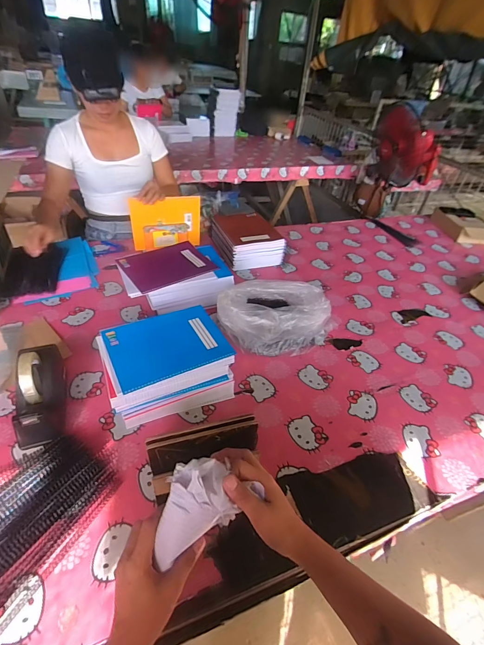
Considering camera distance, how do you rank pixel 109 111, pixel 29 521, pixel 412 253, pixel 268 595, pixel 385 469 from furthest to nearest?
1. pixel 412 253
2. pixel 109 111
3. pixel 385 469
4. pixel 29 521
5. pixel 268 595

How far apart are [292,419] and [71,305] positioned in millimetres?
751

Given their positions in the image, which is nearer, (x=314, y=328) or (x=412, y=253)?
(x=314, y=328)

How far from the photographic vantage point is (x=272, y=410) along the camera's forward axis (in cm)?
78.4

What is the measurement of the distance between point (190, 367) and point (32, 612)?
0.450 m

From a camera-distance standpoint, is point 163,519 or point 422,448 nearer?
point 163,519

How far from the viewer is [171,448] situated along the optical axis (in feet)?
1.892

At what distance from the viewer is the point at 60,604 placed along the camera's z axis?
49.3 centimetres

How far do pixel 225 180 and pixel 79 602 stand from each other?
2.376 metres

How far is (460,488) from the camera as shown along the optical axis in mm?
681

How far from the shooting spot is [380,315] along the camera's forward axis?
43.80 inches

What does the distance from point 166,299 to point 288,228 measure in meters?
0.892

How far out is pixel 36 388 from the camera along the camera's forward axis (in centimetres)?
67.8

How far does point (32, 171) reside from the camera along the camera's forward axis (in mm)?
1954

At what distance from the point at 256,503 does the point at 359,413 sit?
493 millimetres

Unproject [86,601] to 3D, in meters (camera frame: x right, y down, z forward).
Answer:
(-0.234, 0.421, 0.497)

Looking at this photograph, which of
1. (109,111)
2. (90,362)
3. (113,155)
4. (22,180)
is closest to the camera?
(90,362)

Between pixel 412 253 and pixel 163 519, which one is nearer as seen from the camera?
pixel 163 519

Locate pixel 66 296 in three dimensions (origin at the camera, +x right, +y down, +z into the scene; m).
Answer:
(-0.563, -0.084, 1.059)

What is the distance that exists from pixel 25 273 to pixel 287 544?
1.115 meters

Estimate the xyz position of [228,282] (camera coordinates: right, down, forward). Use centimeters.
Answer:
(-4.1, -12.0, 99.6)

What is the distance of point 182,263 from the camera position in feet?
3.390

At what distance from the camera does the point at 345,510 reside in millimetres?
628
